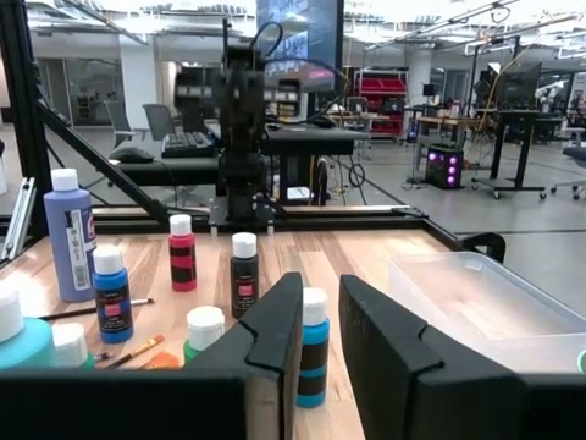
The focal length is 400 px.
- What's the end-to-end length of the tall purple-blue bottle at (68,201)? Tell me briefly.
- Roughly 6.7 in.
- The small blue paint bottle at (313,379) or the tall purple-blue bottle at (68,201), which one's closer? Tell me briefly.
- The small blue paint bottle is closest.
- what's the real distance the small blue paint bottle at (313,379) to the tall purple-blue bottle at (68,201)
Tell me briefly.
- About 13.7 in.
